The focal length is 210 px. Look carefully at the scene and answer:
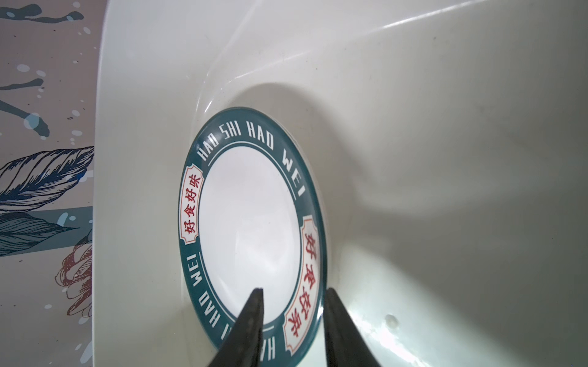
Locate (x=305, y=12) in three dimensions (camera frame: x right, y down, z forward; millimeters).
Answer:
(6, -79, 103)

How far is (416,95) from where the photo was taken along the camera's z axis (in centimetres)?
9.1

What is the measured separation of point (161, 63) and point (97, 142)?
0.09 m

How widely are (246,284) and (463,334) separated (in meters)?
0.13

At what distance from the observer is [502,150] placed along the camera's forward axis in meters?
0.08

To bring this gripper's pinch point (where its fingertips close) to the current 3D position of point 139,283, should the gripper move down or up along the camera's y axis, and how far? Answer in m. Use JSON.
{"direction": "down", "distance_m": 0.050}

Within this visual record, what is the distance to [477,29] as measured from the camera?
0.08 m

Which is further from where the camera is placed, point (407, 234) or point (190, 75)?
point (190, 75)

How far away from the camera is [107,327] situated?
0.20 meters

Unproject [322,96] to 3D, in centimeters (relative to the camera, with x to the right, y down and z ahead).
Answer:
(1.7, -4.7, 12.3)

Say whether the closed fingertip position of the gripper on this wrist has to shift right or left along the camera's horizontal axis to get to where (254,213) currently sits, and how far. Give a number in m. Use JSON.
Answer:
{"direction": "left", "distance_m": 0.028}

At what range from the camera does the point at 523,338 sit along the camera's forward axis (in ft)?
0.24

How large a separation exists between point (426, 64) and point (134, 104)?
0.719ft

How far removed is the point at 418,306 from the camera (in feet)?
0.32

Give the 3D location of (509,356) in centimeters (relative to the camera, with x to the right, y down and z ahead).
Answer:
(8.1, 6.2, 7.7)

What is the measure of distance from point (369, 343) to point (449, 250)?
6.4 cm

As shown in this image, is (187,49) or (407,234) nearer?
(407,234)

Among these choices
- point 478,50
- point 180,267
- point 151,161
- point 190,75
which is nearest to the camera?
point 478,50

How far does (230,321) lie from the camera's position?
0.17 metres

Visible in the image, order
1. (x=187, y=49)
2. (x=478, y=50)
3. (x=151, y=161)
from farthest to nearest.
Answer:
1. (x=151, y=161)
2. (x=187, y=49)
3. (x=478, y=50)

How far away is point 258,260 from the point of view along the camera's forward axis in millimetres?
153

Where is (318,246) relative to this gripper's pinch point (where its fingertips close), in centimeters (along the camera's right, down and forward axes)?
(1.4, -1.9, 1.0)

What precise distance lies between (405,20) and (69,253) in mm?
713

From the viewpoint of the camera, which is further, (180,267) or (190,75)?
(180,267)

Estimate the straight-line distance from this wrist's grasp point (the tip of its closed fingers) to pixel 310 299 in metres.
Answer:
0.02

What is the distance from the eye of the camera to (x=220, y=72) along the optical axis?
17.9 cm

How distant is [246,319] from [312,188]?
0.06 meters
